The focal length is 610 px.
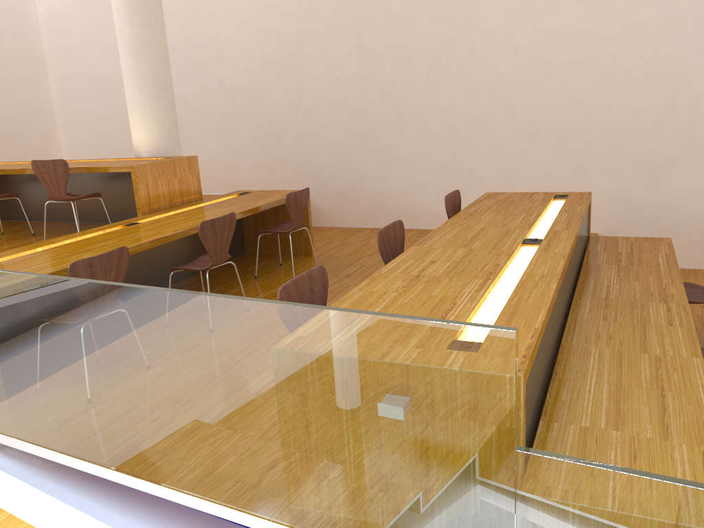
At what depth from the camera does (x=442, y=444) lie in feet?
5.34

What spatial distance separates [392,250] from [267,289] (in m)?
1.68

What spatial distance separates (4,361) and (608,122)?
5.08 metres

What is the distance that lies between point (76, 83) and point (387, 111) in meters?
4.30

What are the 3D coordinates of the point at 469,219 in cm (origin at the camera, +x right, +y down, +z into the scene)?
(71, -27, 368)

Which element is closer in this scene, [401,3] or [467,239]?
[467,239]

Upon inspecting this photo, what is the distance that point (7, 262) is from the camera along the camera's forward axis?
332 centimetres

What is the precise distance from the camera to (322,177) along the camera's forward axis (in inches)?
268

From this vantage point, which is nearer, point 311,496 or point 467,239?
point 311,496

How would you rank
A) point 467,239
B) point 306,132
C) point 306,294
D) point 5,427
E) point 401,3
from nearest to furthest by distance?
point 306,294
point 5,427
point 467,239
point 401,3
point 306,132

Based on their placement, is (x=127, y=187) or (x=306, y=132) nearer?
(x=127, y=187)

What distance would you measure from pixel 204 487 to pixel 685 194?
4.97 meters

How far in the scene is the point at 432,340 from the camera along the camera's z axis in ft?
5.13

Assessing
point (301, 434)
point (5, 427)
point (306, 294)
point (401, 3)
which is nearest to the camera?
point (301, 434)

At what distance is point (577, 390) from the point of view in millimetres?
2153

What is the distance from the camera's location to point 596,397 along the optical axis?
2091 mm

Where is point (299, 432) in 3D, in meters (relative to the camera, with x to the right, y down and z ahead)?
(-0.16, 0.51, 1.86)

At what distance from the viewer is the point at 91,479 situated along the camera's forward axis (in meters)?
2.67

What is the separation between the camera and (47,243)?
12.4ft

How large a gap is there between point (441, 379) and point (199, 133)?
6383mm

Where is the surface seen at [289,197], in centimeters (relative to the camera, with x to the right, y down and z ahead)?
(-48, -51, 469)

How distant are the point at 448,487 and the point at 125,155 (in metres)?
7.27

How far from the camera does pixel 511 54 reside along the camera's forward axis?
18.7ft
